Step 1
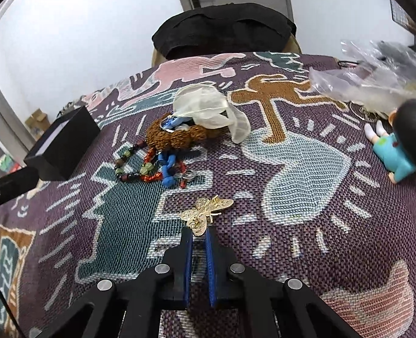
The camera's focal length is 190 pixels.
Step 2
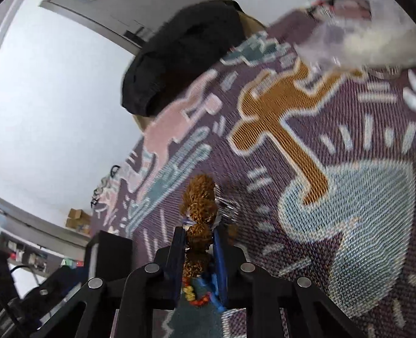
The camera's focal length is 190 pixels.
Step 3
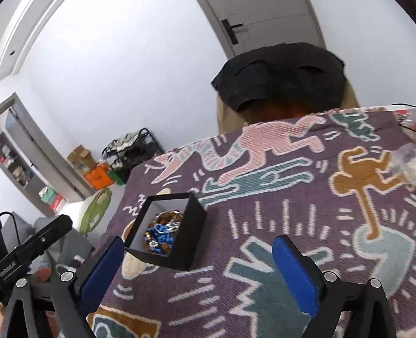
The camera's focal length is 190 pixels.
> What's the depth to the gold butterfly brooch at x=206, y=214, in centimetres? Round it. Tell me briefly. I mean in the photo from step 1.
Roughly 14 centimetres from the viewpoint.
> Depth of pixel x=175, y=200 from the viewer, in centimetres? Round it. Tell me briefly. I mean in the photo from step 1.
16 centimetres, roughly.
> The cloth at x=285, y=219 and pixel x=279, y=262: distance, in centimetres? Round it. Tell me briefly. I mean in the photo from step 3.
About 18 centimetres, straight-line.
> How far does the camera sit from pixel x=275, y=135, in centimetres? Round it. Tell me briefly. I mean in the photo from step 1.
Looks like 19 centimetres.
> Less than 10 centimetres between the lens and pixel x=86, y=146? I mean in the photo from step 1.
No
